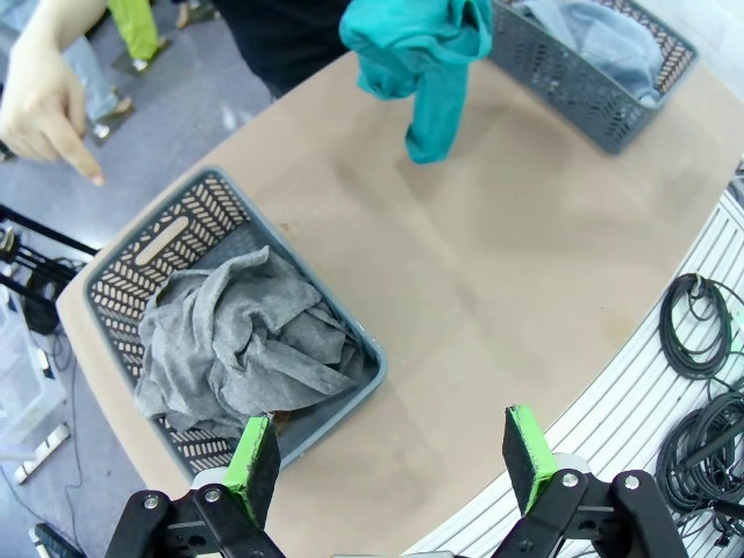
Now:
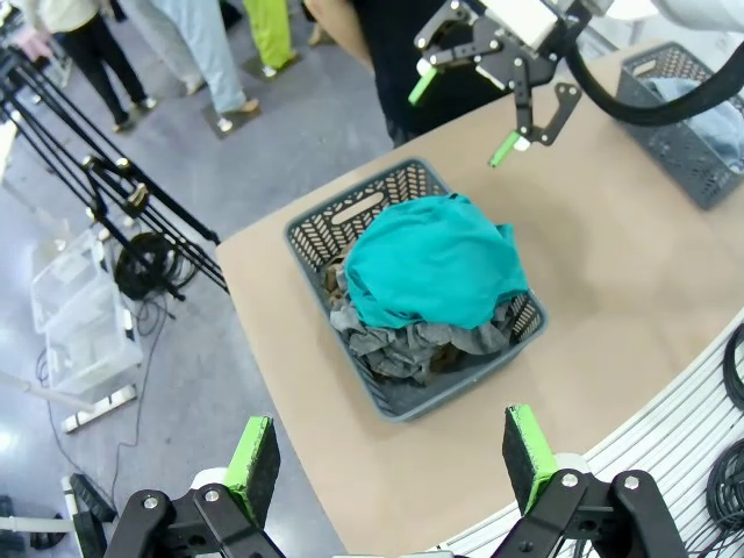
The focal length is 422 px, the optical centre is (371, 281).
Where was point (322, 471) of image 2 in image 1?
hidden
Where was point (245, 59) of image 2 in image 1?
[116, 57]
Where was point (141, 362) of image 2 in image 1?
[65, 398]
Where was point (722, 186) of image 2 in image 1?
[632, 124]
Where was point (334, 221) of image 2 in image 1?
[139, 262]
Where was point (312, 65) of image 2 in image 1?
[183, 48]
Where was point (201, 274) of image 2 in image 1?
hidden
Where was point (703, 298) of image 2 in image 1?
[622, 268]
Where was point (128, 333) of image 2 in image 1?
[46, 372]
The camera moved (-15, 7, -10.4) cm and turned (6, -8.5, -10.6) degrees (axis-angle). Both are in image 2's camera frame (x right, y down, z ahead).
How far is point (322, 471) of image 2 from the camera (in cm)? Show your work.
In image 1: hidden, so can't triangulate
Depth by eye ≈ 54.0 cm
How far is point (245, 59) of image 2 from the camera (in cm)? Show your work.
In image 1: (116, 57)
Lens distortion: too large to triangulate
Depth by eye ≈ 237.1 cm
